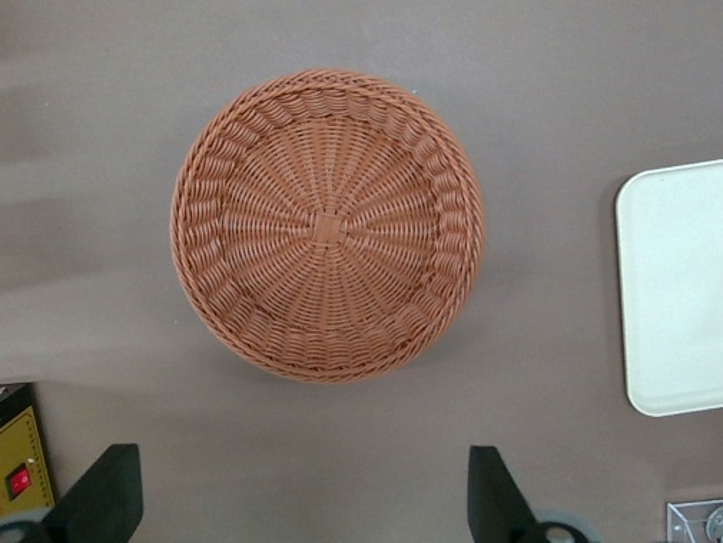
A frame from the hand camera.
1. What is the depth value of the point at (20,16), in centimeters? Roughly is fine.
53 cm
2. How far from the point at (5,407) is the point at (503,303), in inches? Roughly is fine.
21 in
